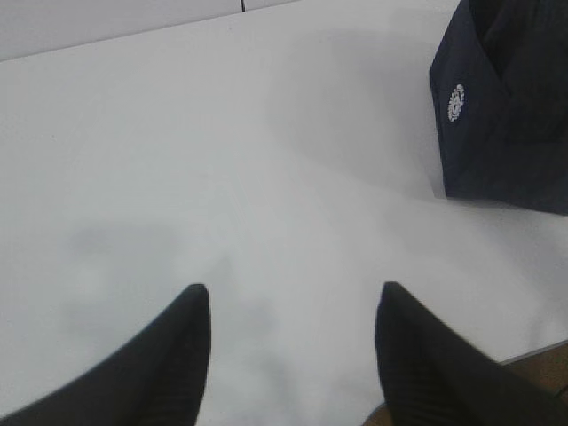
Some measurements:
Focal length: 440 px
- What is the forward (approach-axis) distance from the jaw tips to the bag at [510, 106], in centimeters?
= 24.4
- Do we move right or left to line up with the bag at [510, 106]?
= right
